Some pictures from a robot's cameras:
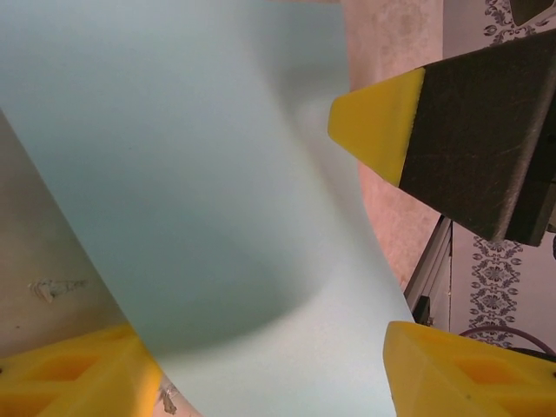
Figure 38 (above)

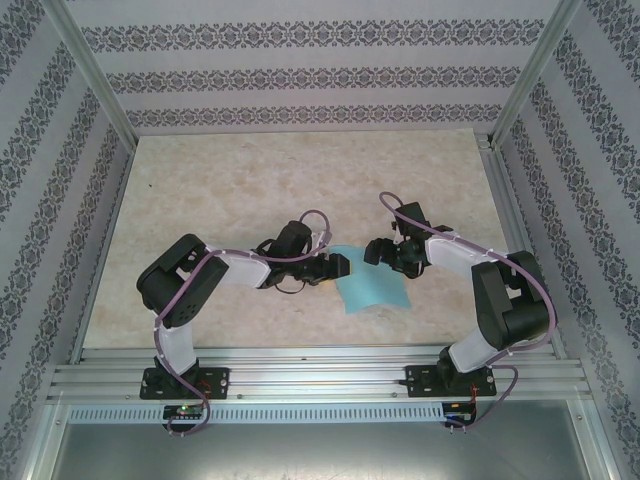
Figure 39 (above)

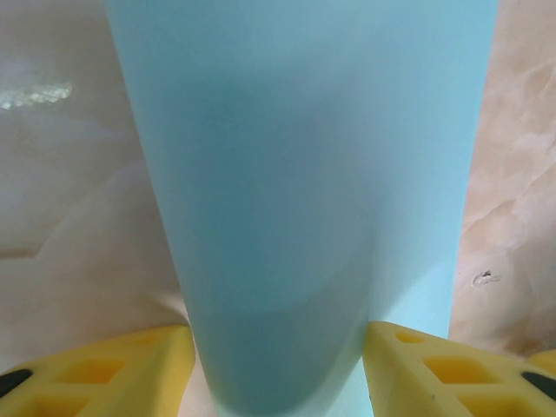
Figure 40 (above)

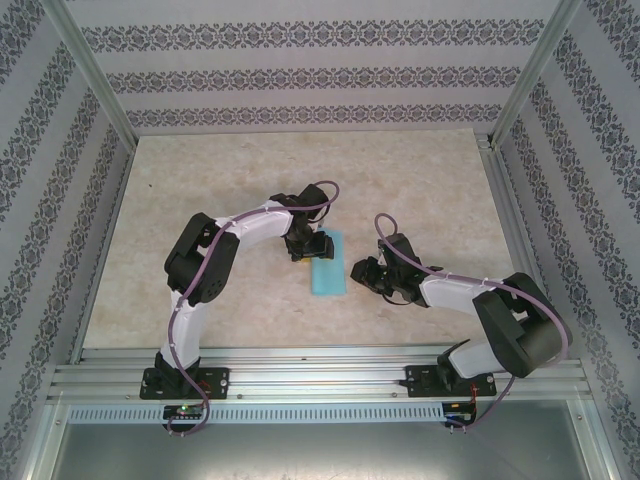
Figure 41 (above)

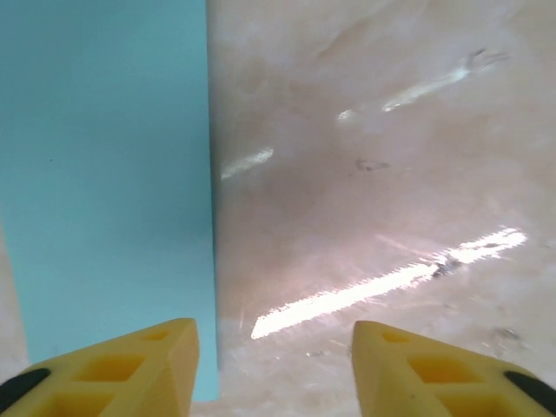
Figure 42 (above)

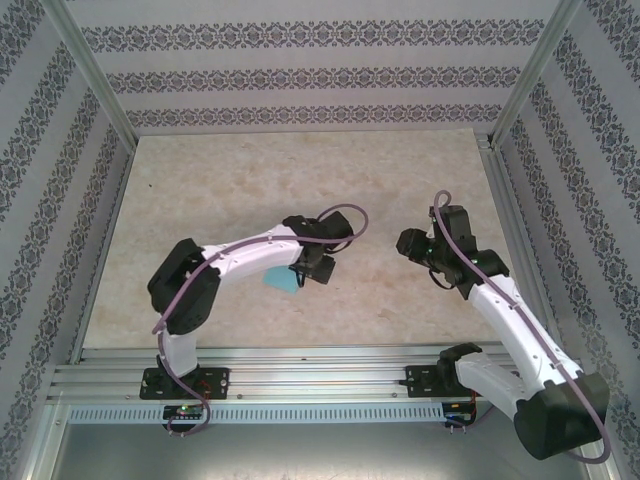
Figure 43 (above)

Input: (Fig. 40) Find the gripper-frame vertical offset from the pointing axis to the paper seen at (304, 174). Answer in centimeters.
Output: up: 4.6cm
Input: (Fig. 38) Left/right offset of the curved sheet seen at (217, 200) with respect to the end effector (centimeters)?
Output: left: 2.0cm
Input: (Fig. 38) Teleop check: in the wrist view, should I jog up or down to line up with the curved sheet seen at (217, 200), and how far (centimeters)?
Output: up: 2.3cm
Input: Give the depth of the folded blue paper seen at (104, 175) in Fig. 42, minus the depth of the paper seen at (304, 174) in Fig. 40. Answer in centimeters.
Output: 6.3cm
